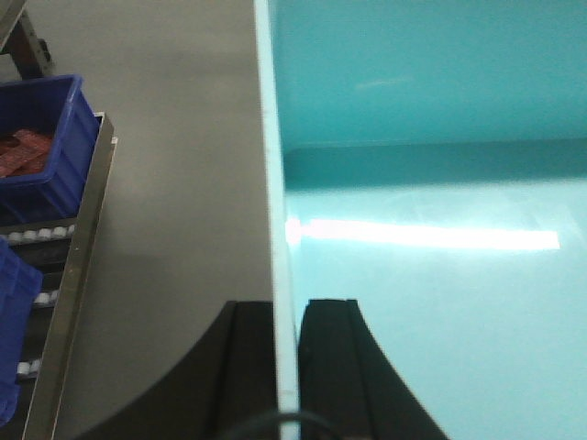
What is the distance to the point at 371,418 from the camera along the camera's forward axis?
0.07 m

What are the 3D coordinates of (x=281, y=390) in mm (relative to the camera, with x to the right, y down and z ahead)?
(0, 34, 81)

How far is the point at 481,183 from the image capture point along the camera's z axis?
0.732 feet

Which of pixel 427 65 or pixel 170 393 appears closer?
pixel 170 393

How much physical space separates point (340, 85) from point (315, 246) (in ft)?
0.28

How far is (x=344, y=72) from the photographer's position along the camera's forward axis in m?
0.23

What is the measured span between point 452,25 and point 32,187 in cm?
113.5

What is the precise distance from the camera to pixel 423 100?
0.791ft

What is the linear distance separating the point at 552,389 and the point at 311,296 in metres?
0.11

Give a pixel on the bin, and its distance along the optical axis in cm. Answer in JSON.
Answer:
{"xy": [431, 276], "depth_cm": 21.3}

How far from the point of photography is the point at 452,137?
0.802ft

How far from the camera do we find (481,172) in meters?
0.23

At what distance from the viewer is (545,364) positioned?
19.8 centimetres

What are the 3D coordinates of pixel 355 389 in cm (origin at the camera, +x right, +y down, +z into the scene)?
(1.3, 3.4, 8.2)

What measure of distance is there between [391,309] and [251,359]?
0.13m

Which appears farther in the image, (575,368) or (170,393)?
(575,368)

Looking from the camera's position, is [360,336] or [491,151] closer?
[360,336]

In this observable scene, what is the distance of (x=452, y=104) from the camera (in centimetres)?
24.0
